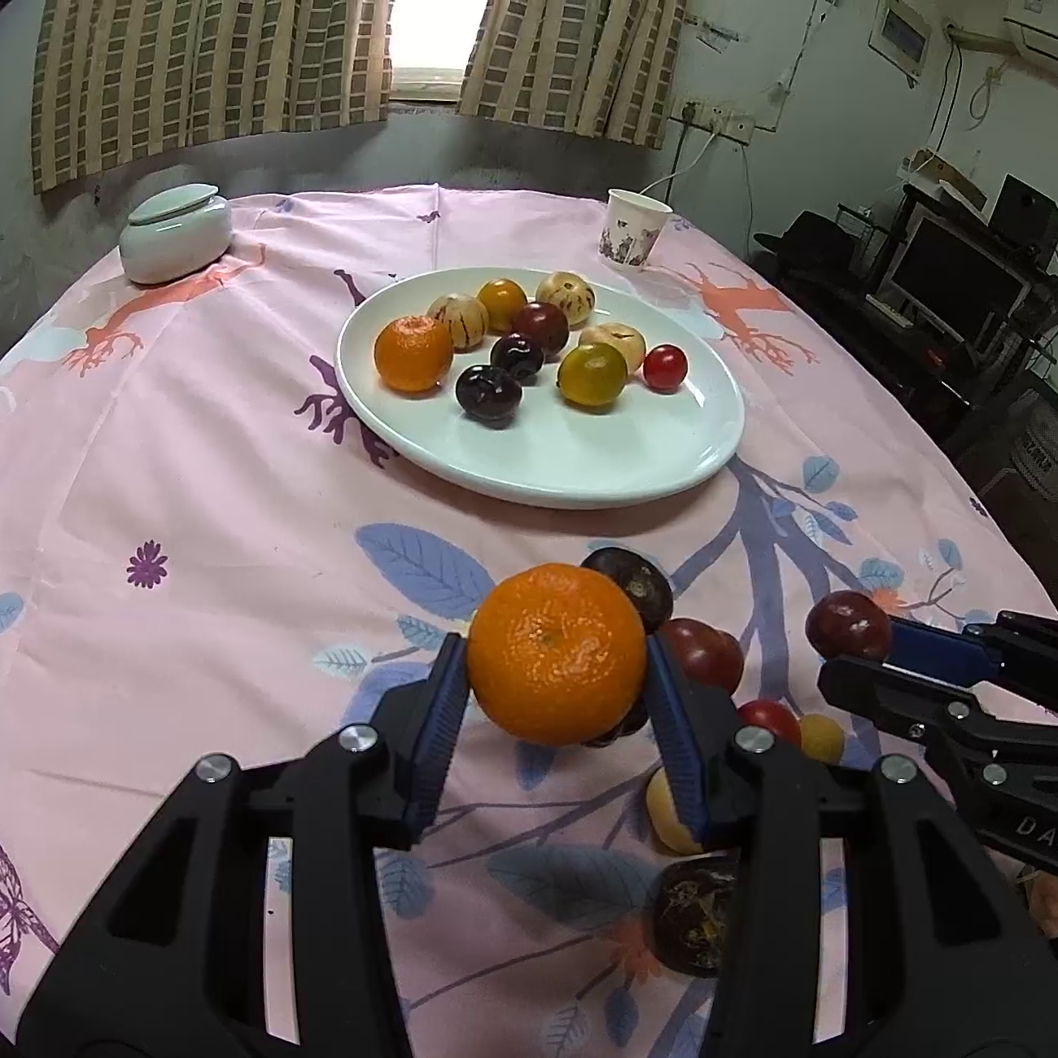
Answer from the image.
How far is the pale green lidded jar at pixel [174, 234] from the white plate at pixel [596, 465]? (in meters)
Close to 0.481 meters.
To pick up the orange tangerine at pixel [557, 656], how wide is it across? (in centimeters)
Just about 4.2 centimeters.
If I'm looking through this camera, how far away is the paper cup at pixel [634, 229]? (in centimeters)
Around 46.2 centimeters.
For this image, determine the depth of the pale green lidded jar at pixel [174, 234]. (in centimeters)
About 33.2 centimeters.
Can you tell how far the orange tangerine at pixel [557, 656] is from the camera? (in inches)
Roughly 4.2 inches.
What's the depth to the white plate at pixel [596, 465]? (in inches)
Roughly 10.8 inches from the viewpoint.
